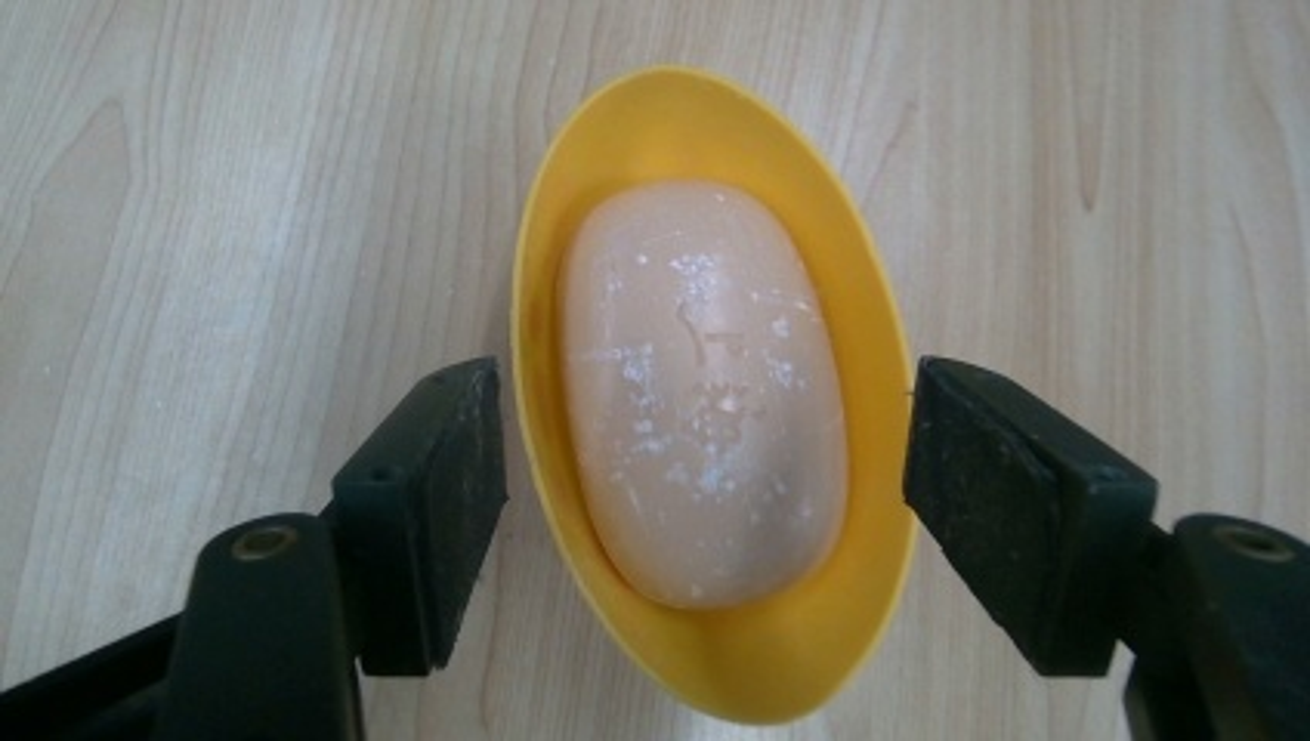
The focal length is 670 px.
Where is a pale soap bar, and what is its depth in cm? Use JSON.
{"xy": [705, 424], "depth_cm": 13.0}
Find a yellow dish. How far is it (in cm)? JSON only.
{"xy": [758, 659], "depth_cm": 12.9}
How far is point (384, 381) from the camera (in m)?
0.18
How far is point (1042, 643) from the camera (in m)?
0.07
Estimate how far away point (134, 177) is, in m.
0.18
